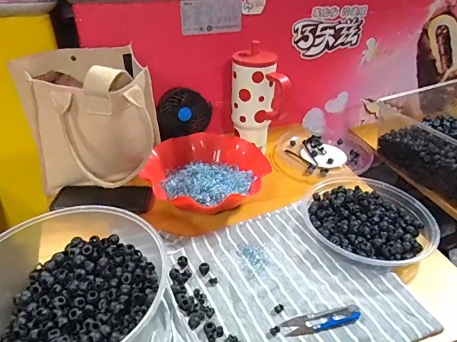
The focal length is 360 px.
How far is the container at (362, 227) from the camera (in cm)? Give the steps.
Opposite edges: (302, 199), (437, 248)
True size ≈ 23.6 cm
Size in the image = √((437 - 302)² + (248 - 199)²) = 144 px
Distance from the camera = focal length × true size / size in the image = 360 × 23.6 / 144 = 59.0 cm
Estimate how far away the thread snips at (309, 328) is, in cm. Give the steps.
Opposite edges: (280, 327), (359, 310)
True size ≈ 10.4 cm
Size in the image = √((359 - 280)² + (327 - 310)²) = 81 px
Distance from the camera = focal length × true size / size in the image = 360 × 10.4 / 81 = 46.2 cm
